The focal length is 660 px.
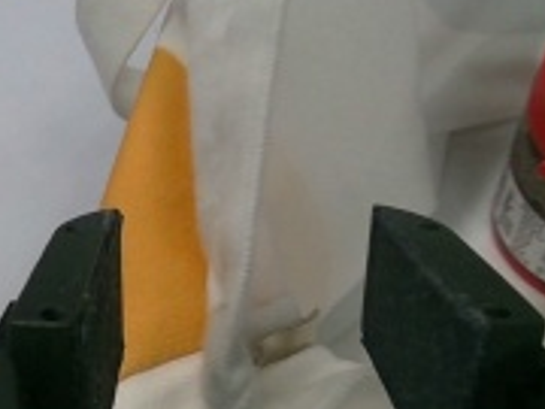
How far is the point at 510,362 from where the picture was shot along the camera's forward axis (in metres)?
0.075

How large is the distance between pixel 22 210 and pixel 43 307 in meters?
0.206

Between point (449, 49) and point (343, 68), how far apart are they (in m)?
0.054

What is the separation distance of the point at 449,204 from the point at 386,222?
152mm

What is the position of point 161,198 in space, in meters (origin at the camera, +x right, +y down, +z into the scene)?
(-0.031, -0.002, 0.178)

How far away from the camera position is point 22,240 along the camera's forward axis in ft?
0.834

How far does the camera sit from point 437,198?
0.245 metres

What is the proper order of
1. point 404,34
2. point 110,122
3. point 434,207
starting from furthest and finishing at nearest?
point 110,122 > point 434,207 > point 404,34

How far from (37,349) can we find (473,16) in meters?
0.212

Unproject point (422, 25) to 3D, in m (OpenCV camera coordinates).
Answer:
(0.049, -0.059, 0.229)

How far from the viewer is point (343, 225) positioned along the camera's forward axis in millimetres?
208

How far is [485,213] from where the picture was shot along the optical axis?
24.3 cm

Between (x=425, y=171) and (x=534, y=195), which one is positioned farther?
(x=425, y=171)

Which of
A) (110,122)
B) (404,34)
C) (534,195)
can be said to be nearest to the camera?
(534,195)

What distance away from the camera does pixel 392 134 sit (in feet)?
0.715

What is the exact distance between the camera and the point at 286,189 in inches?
7.63

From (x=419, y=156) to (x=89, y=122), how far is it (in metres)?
0.143

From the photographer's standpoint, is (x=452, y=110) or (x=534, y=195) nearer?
(x=534, y=195)

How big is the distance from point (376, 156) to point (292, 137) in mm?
33

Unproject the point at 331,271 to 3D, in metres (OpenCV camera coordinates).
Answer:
(0.017, 0.021, 0.206)

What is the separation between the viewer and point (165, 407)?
0.140 meters

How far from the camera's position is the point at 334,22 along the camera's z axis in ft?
0.666
